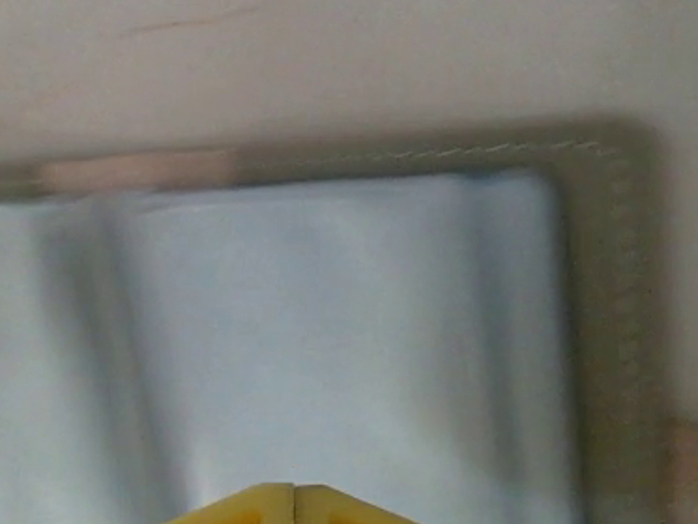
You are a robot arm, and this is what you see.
(1) How far into the scene is point (412, 210), counting from the camera?
Solution: 4.2 inches
(2) Which is further into the scene, point (476, 218) or point (47, 352)?
Solution: Point (47, 352)
(3) What's the z-distance of point (373, 120) from the camera?
Solution: 4.1 inches
(4) depth of point (562, 88)
Solution: 3.7 inches
(5) Range to point (601, 429)?
Solution: 4.1 inches
(6) is point (38, 272) closer than 3 inches to the camera
Solution: No
(7) So how far is point (601, 429) from point (38, 272)?
Solution: 4.3 inches
